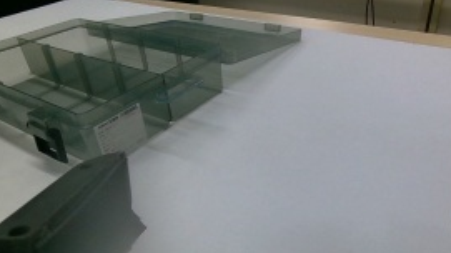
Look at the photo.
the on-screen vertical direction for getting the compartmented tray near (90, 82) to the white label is down
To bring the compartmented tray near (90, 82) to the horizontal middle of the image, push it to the right.
